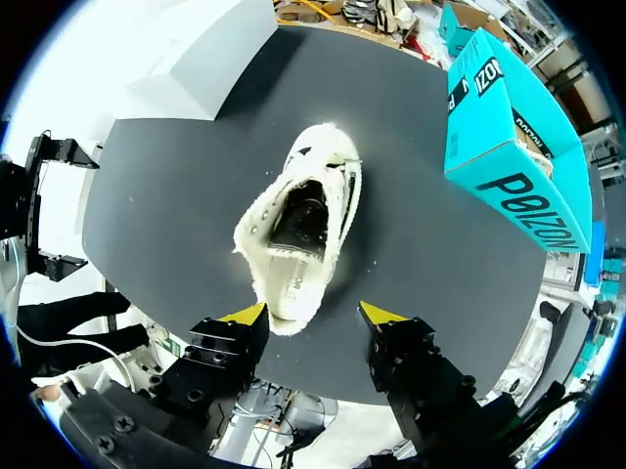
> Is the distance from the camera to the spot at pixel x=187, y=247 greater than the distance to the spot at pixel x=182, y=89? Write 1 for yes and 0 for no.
1
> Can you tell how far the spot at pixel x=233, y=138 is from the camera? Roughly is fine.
0.28 metres
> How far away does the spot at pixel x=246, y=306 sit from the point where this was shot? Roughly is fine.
0.27 metres
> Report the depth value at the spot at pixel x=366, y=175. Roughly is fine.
0.27 metres
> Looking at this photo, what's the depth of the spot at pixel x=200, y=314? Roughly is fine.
0.28 metres
